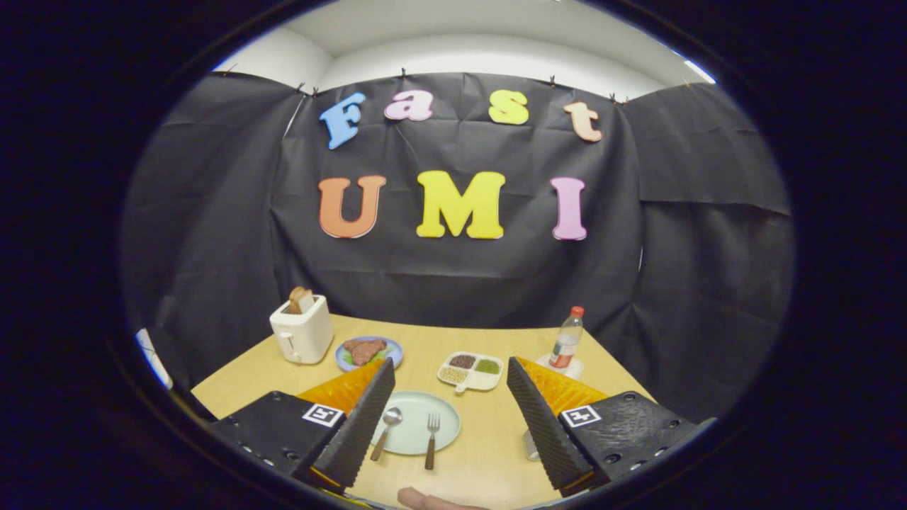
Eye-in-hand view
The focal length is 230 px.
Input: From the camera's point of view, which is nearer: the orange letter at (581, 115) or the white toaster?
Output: white toaster
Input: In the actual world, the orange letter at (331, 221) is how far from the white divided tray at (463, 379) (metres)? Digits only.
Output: 0.838
